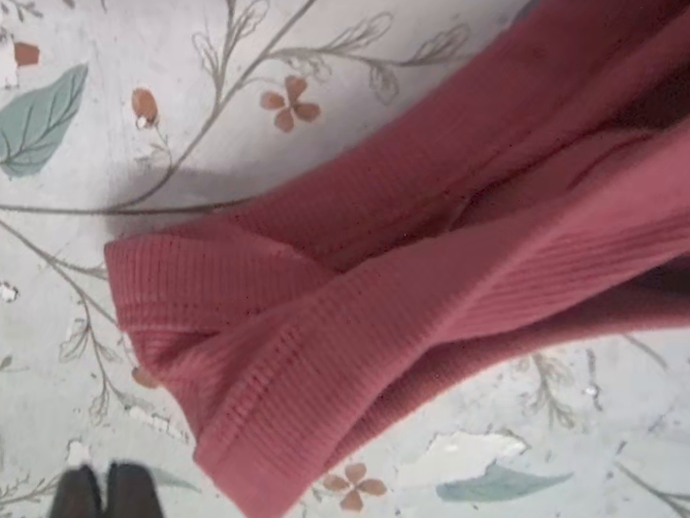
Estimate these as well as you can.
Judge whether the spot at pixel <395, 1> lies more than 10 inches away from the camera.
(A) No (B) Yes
A
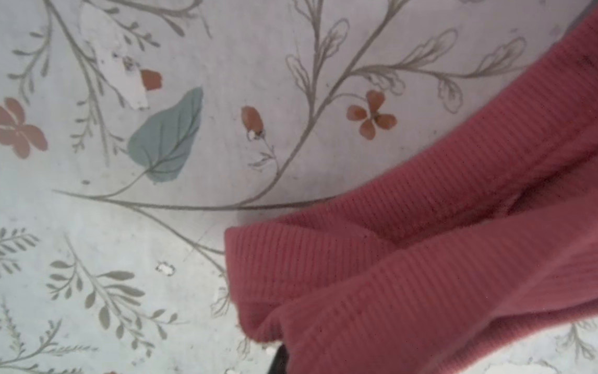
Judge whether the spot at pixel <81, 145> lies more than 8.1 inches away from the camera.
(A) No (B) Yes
A
